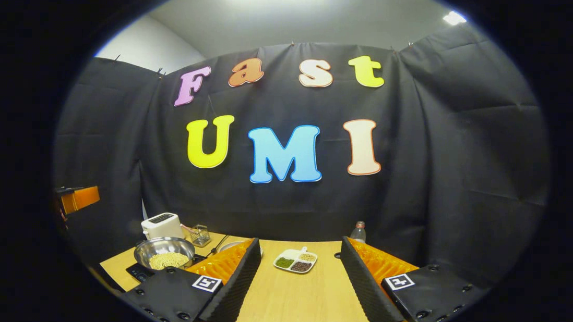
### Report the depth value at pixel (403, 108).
0.694 m.

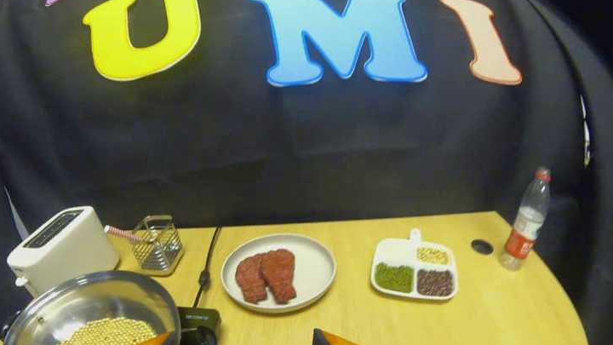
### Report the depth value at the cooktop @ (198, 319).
0.288 m.

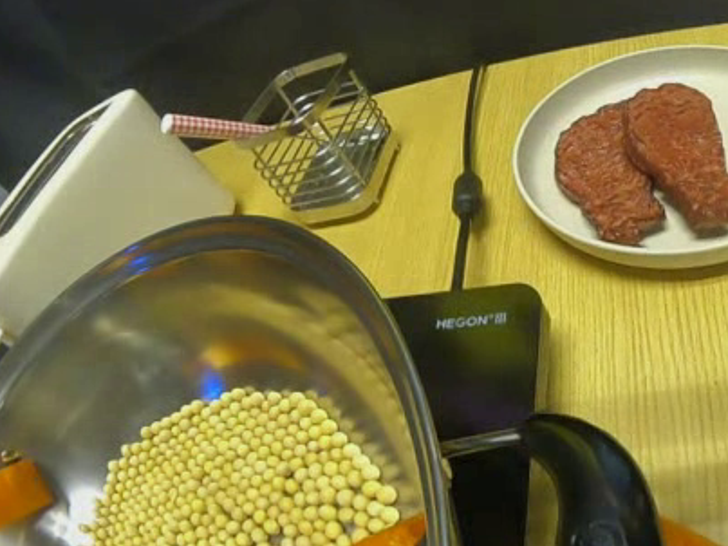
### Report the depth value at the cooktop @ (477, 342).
0.237 m.

